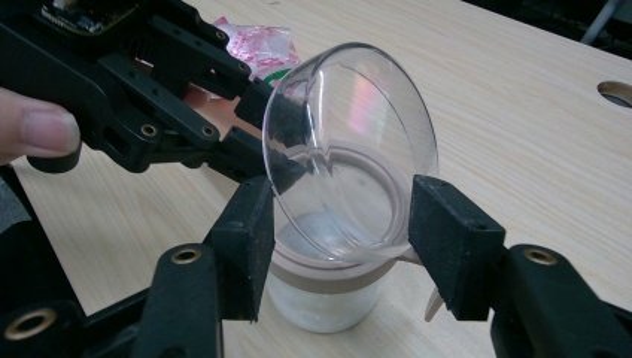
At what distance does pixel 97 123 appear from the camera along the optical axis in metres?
0.119

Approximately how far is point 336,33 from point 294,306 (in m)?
0.367

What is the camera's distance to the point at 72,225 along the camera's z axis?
9.83 inches

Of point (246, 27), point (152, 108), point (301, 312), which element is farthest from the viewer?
point (246, 27)

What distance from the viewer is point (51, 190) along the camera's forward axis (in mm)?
270

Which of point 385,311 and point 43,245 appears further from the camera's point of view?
point 43,245

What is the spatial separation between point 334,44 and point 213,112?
19.2cm

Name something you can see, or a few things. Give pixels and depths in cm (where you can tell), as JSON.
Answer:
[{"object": "lid", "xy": [351, 127]}, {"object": "jar", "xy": [321, 297], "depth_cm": 15.9}]

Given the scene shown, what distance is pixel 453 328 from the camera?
205 millimetres

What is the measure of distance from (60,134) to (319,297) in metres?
0.127

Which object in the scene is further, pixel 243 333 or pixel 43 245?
pixel 43 245

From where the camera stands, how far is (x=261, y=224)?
79 millimetres

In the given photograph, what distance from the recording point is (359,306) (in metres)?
0.185

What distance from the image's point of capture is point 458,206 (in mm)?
78

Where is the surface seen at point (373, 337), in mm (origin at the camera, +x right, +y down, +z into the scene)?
(37, 99, 201)

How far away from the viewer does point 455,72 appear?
1.235 ft

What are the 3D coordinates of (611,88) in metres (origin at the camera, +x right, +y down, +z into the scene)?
(0.343, -0.105, 0.371)

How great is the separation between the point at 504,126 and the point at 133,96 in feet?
1.070
